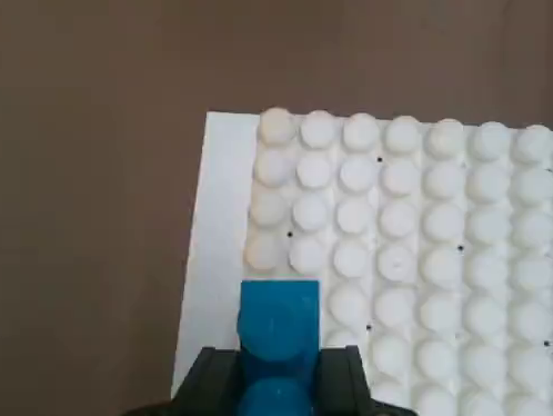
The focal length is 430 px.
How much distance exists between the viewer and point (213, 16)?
0.384m

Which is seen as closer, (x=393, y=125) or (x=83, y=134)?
(x=393, y=125)

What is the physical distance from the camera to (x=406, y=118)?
0.310 meters

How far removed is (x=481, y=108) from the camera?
0.344 m

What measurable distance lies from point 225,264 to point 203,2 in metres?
0.230

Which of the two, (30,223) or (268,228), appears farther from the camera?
(30,223)

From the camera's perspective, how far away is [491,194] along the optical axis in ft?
0.966

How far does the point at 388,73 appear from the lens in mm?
358

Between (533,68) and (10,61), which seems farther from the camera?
(10,61)

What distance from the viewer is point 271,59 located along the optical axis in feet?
1.212

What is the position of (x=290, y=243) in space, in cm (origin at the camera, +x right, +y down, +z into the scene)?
(1.1, 2.6, 31.3)

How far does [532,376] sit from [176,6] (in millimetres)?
405

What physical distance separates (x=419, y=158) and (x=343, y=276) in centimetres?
10.5

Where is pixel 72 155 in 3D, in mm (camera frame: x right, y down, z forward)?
(-168, -43, 369)

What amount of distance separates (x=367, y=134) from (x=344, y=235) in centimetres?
7.6

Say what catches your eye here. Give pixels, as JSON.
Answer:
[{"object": "blue block", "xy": [278, 374]}]

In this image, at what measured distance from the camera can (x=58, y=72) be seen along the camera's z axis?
388 mm

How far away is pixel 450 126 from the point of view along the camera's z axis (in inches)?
12.01
